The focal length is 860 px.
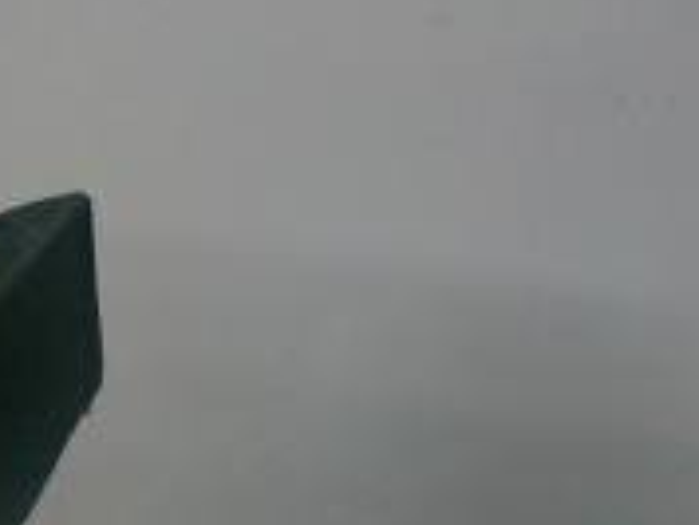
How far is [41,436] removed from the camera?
0.279ft

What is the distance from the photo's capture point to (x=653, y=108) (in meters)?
0.209

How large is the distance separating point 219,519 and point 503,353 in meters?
0.065

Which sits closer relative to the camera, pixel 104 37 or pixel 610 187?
pixel 610 187

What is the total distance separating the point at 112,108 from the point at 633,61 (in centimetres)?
13.6

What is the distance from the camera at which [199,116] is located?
0.715ft

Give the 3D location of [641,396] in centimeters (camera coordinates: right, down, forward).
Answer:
(5.7, 2.6, 17.2)

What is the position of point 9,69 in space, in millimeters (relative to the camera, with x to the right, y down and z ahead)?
(-94, -54, 232)

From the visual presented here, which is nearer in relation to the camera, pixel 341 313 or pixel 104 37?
pixel 341 313

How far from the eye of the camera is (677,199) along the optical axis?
195mm

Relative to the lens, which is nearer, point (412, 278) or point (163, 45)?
point (412, 278)

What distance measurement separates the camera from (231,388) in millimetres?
179

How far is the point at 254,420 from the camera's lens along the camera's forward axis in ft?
0.574

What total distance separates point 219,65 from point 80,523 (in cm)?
12.0

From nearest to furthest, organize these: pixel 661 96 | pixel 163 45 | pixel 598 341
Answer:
1. pixel 598 341
2. pixel 661 96
3. pixel 163 45

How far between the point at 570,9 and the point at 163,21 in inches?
4.45

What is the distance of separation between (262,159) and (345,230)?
3.0cm

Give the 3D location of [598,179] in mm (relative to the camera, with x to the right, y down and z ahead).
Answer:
(58, -20, 199)

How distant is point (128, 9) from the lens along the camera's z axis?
0.242 m

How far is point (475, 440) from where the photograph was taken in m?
0.170

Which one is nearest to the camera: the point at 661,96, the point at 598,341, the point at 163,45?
the point at 598,341

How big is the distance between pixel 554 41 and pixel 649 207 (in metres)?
0.056

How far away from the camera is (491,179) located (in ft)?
0.661
